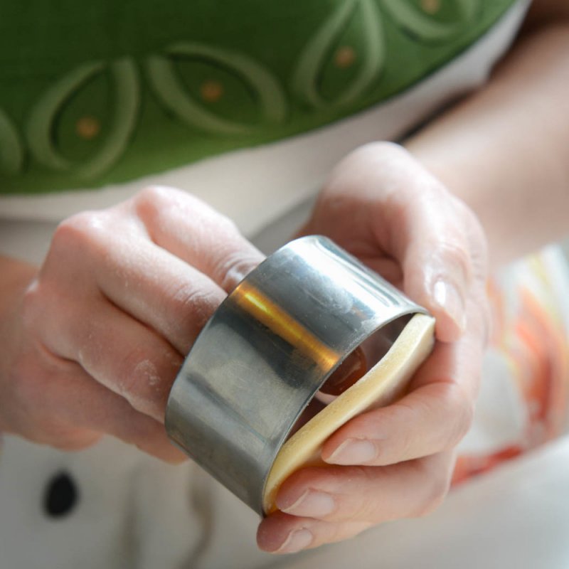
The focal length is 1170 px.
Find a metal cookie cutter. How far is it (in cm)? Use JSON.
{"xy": [289, 364], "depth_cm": 31.6}
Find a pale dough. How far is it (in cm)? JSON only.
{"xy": [354, 403], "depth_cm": 33.2}
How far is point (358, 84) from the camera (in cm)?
46.9
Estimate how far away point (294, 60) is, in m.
0.446
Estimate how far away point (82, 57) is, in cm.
41.6
